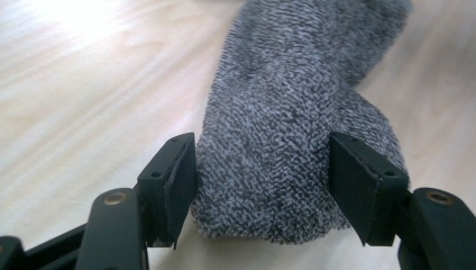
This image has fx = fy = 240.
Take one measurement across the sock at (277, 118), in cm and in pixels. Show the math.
Physical span ≈ 7.7 cm
Edges: (205, 115), (388, 123)
Apparent span = √((388 − 205)² + (123 − 115)²) = 183 px
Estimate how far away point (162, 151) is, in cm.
8.2
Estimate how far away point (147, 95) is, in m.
0.140
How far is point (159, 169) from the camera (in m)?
0.071
